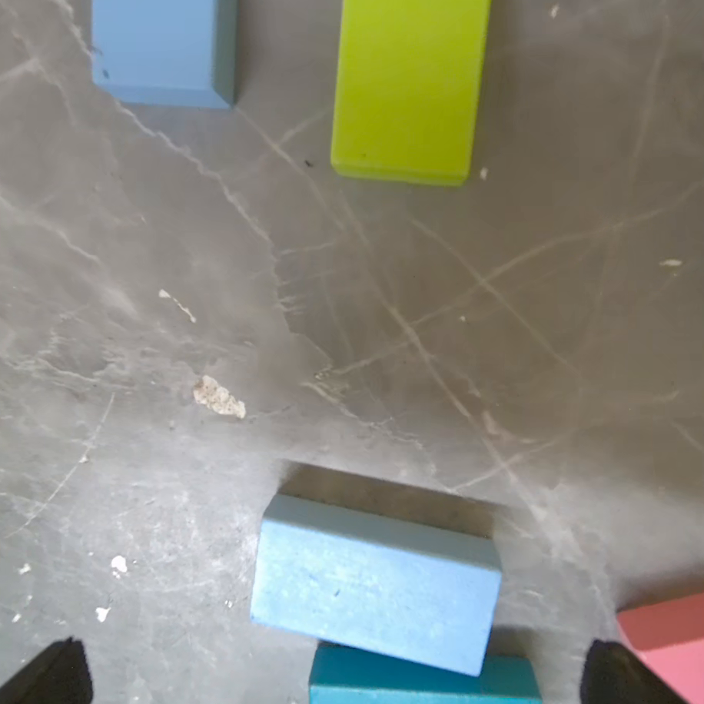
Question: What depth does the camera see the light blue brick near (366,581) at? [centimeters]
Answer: About 13.1 centimeters

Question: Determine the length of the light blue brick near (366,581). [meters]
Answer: About 0.060 meters

